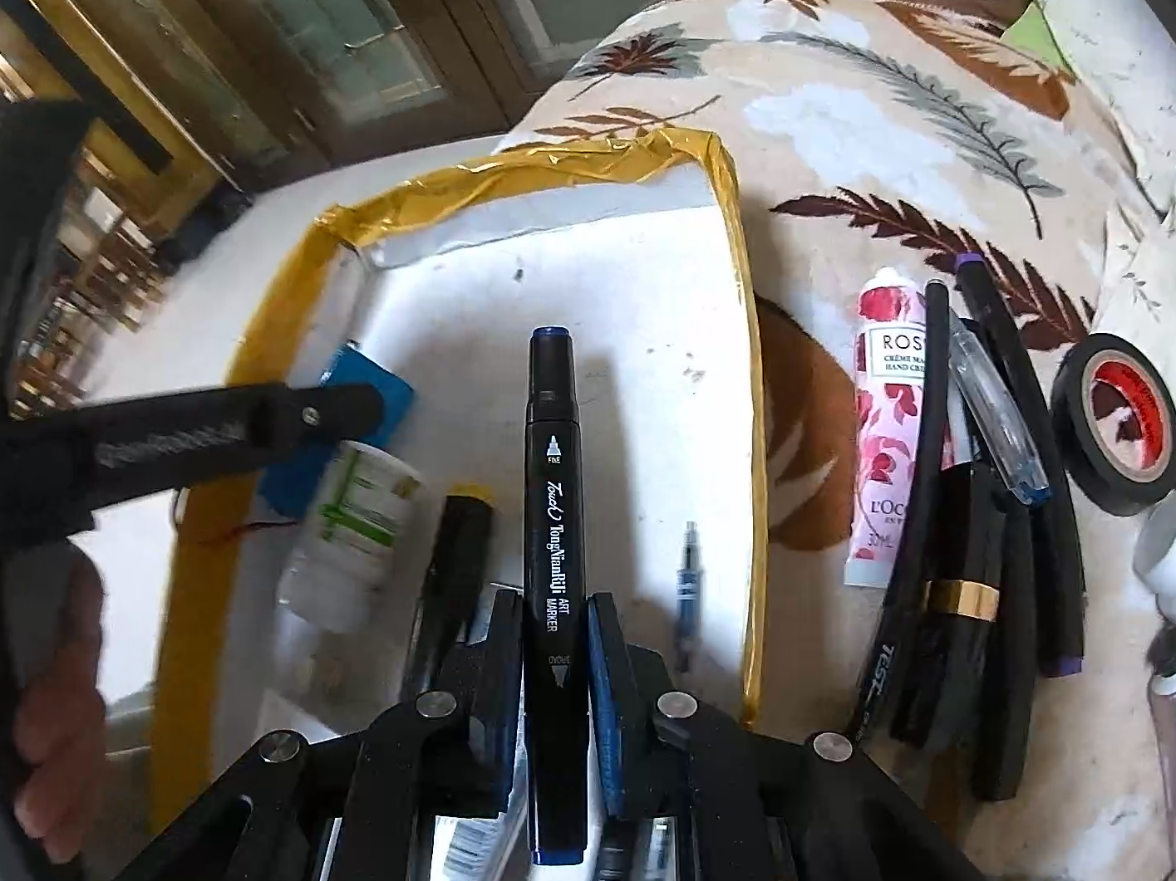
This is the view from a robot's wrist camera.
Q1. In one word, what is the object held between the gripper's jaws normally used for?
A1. Drawing

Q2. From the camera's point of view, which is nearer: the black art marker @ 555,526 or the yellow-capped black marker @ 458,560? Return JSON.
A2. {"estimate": "black art marker"}

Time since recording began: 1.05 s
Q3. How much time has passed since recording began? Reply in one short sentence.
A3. 1.05 seconds have passed since recording began.

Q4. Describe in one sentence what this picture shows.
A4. A black gripper holds an art marker over a white box edged with yellow tape, with assorted small items in the box and on the leaf-patterned fabric beside it.

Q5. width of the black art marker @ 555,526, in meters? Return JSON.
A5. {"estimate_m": 0.014}

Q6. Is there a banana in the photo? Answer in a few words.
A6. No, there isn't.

